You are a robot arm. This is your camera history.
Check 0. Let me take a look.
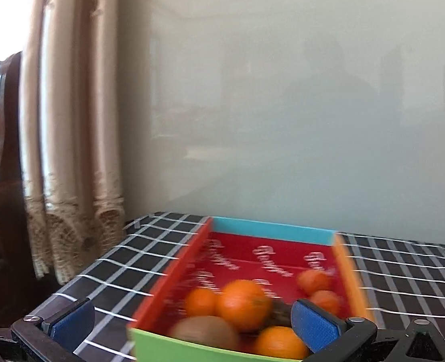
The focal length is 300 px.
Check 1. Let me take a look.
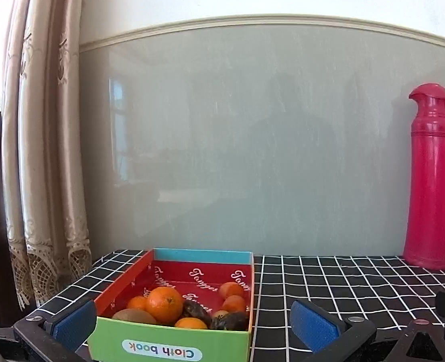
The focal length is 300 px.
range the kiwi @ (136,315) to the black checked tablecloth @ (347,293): 33.9 centimetres.
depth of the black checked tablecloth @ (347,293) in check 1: 43.5 centimetres.
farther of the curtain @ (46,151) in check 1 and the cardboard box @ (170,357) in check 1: The curtain.
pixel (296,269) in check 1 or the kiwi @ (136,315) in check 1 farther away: Pixel (296,269) in check 1.
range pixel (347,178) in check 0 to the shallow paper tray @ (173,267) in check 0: 42.0 centimetres.
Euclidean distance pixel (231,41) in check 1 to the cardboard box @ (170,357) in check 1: 65.5 centimetres.
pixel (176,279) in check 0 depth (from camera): 26.3 centimetres.
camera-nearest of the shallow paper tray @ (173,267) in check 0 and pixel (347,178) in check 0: The shallow paper tray @ (173,267) in check 0.
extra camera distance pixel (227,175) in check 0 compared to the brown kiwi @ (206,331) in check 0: 42.3 centimetres.
